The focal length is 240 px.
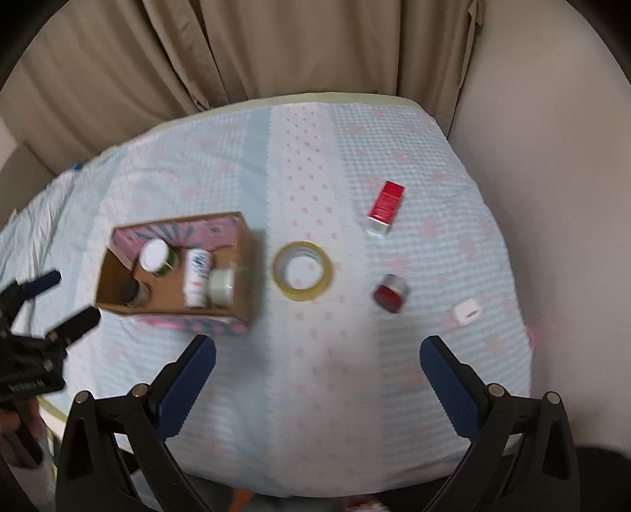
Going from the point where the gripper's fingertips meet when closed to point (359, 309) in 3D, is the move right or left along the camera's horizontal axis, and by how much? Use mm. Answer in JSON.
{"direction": "right", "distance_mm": 66}

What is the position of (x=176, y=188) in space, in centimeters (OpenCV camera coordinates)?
(-33.4, -18.7, 49.4)

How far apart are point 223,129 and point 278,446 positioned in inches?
29.15

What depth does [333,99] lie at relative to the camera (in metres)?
0.601

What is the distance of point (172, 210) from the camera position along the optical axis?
0.469 meters

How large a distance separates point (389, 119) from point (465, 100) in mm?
359

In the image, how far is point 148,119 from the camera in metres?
0.626

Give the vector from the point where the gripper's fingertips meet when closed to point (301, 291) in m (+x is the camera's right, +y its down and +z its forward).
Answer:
(-0.023, 0.004, 0.243)

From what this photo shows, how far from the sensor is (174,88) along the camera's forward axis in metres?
0.555

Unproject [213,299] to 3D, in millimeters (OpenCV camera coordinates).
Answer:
(-154, 51, 342)

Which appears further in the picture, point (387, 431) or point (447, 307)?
point (447, 307)

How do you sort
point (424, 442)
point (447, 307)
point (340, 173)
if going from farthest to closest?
point (340, 173), point (447, 307), point (424, 442)

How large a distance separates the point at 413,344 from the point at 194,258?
38.6 cm

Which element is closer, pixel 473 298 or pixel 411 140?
pixel 473 298

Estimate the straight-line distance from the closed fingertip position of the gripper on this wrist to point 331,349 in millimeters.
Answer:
232

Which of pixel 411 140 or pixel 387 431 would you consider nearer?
pixel 387 431

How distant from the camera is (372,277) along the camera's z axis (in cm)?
38.6

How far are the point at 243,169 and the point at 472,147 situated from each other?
729 millimetres

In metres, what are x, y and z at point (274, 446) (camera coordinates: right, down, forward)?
(-0.061, 0.268, 0.282)

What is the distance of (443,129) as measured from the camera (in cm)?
71.8

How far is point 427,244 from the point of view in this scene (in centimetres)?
40.4

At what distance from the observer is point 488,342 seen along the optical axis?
0.322 meters

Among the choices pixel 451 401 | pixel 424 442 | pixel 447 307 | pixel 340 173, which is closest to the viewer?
pixel 451 401

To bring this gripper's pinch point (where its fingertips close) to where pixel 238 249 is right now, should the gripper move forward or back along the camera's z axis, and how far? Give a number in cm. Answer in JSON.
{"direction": "forward", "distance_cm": 20.2}

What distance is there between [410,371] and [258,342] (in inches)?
9.30

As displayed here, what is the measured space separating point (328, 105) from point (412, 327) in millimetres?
619

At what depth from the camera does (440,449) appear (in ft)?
0.844
